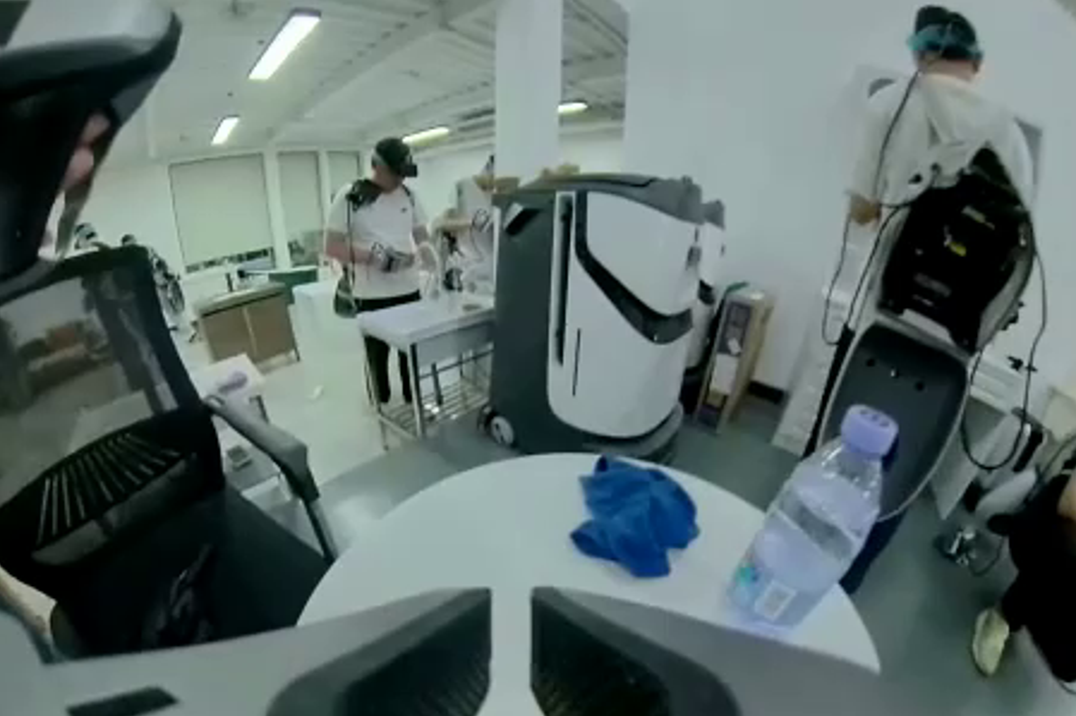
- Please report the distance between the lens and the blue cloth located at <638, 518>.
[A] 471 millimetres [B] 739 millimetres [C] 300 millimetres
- C
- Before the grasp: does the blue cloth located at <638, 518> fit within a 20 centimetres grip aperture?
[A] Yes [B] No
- A
